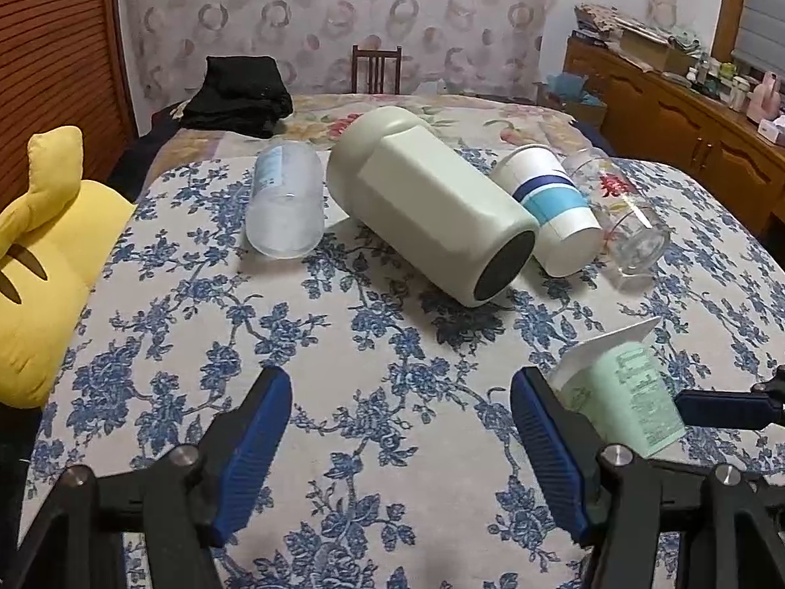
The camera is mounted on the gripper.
**Question:** Determine whether the frosted plastic cup at x=284, y=208 is wider than 0.021m.
**Answer:** yes

**Question:** Check which of the chair at x=377, y=67 and the frosted plastic cup at x=284, y=208 is farther from the camera.
**Answer:** That would be the chair.

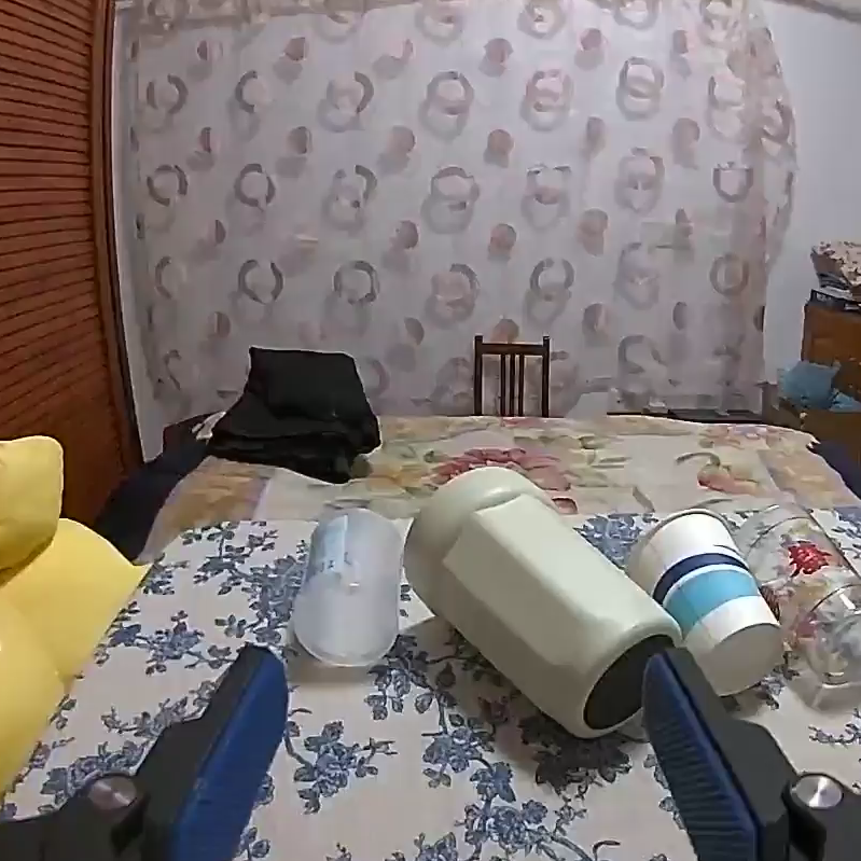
**Question:** Check which of the chair at x=511, y=376 and the frosted plastic cup at x=346, y=583 is farther from the camera.
**Answer:** That would be the chair.

